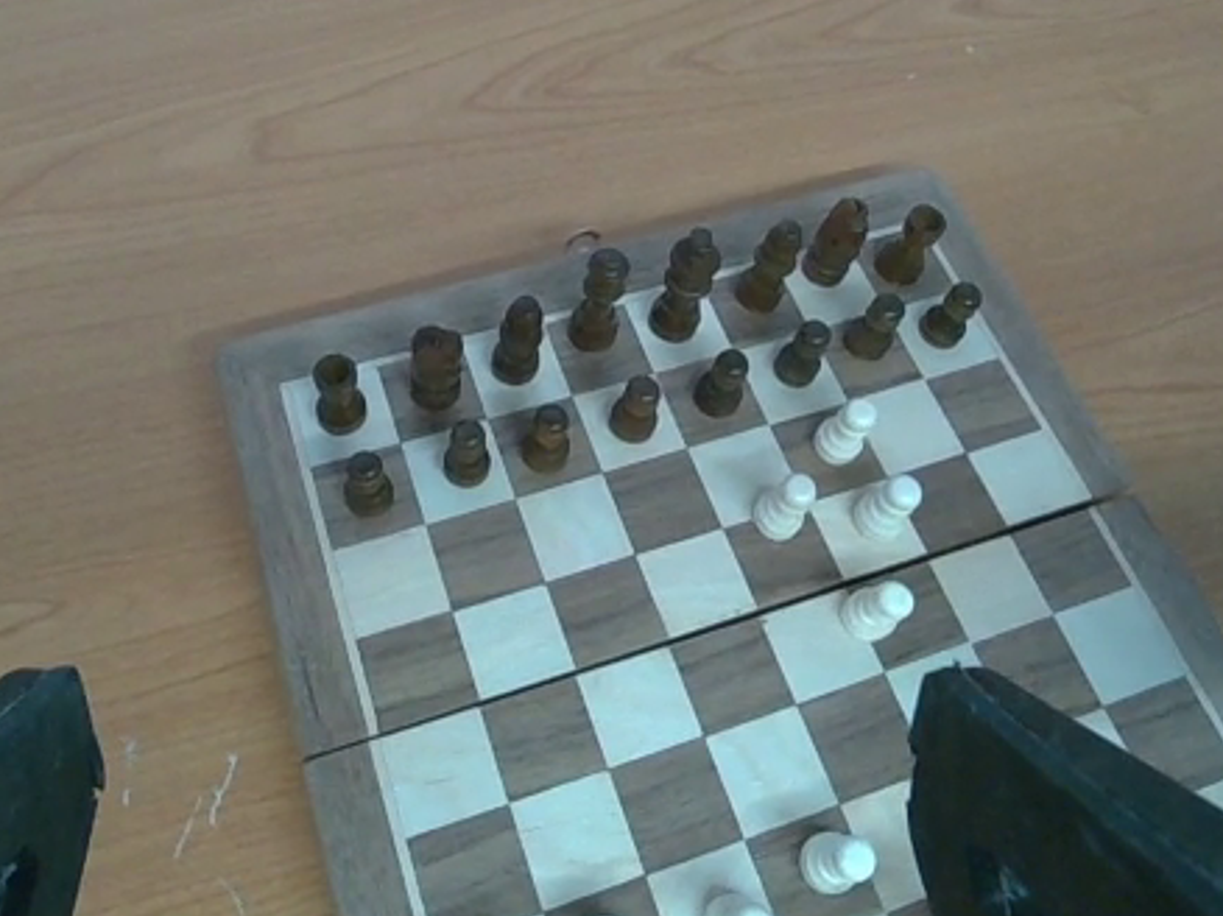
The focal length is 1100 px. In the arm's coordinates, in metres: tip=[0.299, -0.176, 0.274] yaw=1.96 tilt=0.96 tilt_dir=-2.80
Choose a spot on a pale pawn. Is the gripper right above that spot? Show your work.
Pale pawn: pixel (780, 506)
Where the gripper would land: (447, 898)
Offset right in the picture ≈ 0.103 m
Offset up in the picture ≈ 0.111 m
Picture right, in the arm's axes = (cos(yaw), sin(yaw)) = (cos(1.96), sin(1.96)) = (-0.379, 0.925)
Picture up, in the arm's axes = (-sin(yaw), cos(yaw)) = (-0.925, -0.379)
Move = offset right · picture right + offset up · picture up = 0.103 · (-0.379, 0.925) + 0.111 · (-0.925, -0.379) = (-0.142, 0.053) m
Goal = tip + move = (0.299, -0.176) + (-0.142, 0.053) = (0.157, -0.123) m
Length of the move = √((-0.142)² + 0.053²) = 0.152 m
Lined up (within 0.02 m)? 0.152 ≥ 0.02, so no
